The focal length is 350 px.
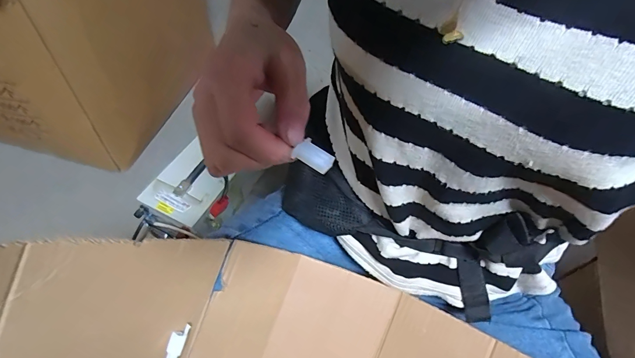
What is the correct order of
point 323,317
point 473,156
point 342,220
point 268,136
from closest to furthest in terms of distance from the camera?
point 268,136 < point 473,156 < point 342,220 < point 323,317

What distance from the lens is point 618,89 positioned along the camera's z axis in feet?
0.497

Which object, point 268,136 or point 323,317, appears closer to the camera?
point 268,136

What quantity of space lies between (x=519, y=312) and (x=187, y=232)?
611 mm

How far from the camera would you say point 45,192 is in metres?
0.932

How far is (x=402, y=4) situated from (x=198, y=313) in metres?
0.320

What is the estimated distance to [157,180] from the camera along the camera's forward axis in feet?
2.526

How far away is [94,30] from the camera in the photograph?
0.736 m

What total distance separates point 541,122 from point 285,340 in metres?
0.344

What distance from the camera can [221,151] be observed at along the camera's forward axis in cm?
18.1

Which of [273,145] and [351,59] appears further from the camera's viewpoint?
[351,59]

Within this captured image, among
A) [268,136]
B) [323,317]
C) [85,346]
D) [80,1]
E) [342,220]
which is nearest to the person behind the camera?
[268,136]

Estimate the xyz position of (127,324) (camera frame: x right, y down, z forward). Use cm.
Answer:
(-16.0, 12.2, 29.1)

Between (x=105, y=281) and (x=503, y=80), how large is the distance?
0.980 ft

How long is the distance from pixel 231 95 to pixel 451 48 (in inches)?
4.68

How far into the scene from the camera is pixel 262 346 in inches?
15.35

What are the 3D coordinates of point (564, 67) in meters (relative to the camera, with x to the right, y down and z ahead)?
(0.116, -0.052, 0.161)

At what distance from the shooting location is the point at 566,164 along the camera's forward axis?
0.595 feet

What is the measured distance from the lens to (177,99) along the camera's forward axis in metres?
1.068

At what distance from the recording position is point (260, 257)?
369 millimetres

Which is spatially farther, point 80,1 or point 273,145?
point 80,1

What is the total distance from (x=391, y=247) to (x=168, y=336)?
229 millimetres

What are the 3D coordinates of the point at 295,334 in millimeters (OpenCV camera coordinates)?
(-25, 179, 398)
